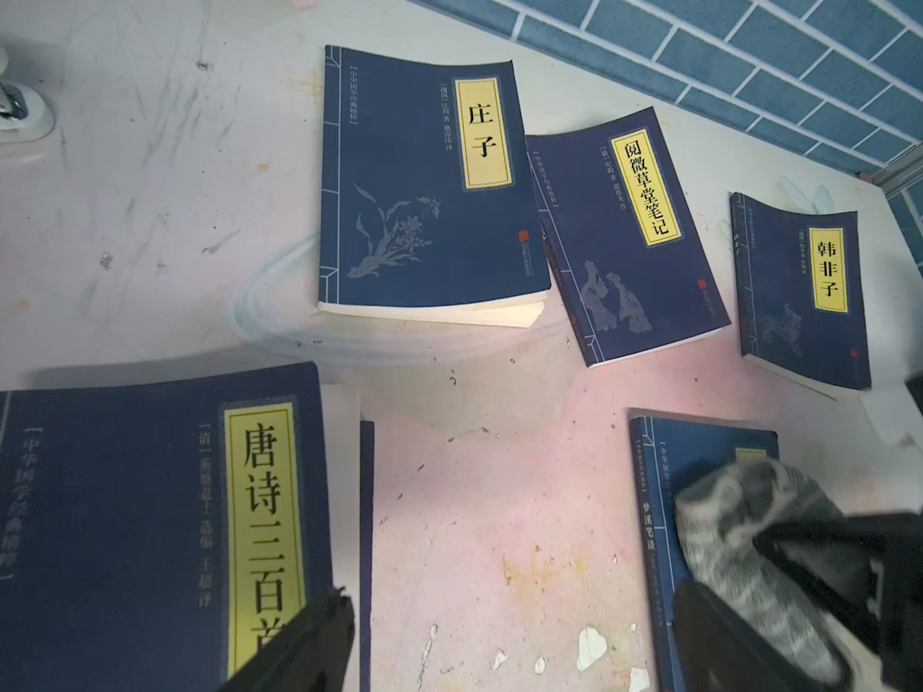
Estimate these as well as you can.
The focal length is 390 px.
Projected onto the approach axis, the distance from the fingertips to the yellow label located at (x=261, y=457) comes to 5.3 cm.
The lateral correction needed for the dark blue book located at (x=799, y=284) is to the right.
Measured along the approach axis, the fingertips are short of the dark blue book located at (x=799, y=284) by 31.4 cm.
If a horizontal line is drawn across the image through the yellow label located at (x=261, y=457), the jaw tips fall below it.
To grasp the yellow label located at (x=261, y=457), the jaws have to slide left.
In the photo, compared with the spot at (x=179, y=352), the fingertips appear lower.
